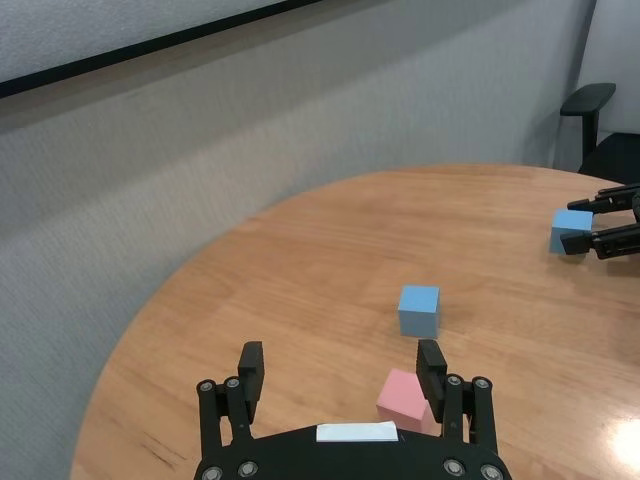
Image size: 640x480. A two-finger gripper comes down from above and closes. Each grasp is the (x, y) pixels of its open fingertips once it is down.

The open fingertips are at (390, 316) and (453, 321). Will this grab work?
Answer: Yes

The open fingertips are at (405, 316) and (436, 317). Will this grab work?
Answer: No

